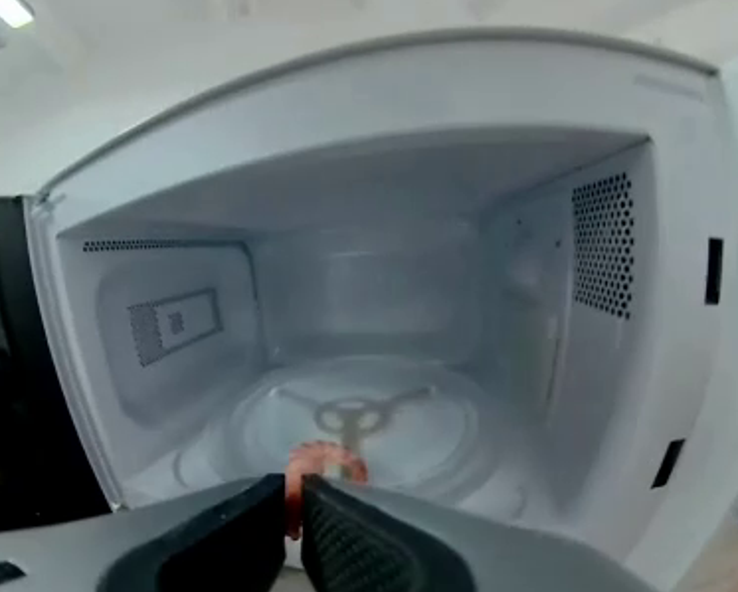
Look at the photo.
Q: Is the spot at pixel [90, 260] in excess of 32 centimetres from the lens?
A: No.
Q: closest to cam between the spot at pixel [56, 240] and the spot at pixel [117, 284]?
A: The spot at pixel [56, 240].
Q: What is the depth value of the spot at pixel [72, 272] (cm)? Round it. Say it as you would aloud.
A: Thirteen centimetres.
Q: When you look at this photo, can you tell me which of the two, the spot at pixel [125, 478] or the spot at pixel [155, 430], is positioned farther away from the camera that took it?
A: The spot at pixel [155, 430].
Q: How far away does the spot at pixel [56, 200] sit from the point where this was shot (cm)? Round it. Say it as you would aloud.
A: Eleven centimetres.
Q: How far apart are the spot at pixel [117, 284] and the spot at pixel [72, 272] in real space, point to point (cm)? Round it. Say it as you would aloud.
A: Five centimetres.
